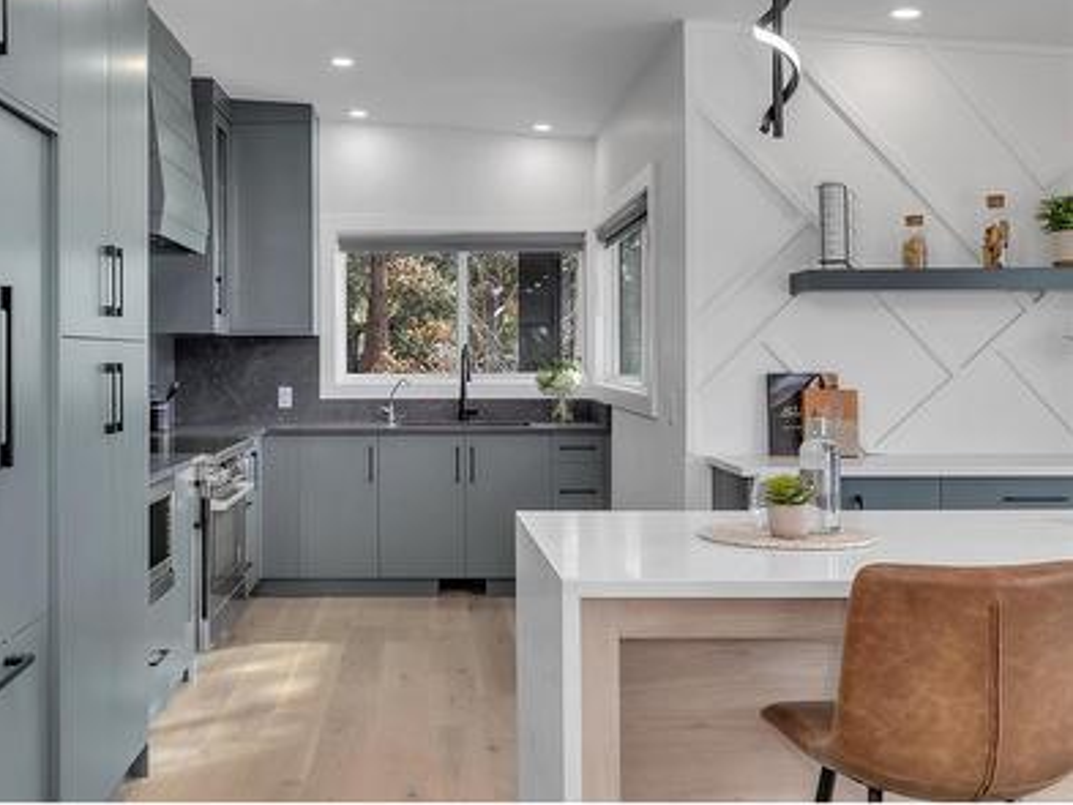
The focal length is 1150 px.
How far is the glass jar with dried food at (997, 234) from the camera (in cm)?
416.0
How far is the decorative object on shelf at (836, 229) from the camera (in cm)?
409.0
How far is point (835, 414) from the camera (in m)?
4.137
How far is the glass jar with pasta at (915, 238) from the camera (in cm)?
414.5
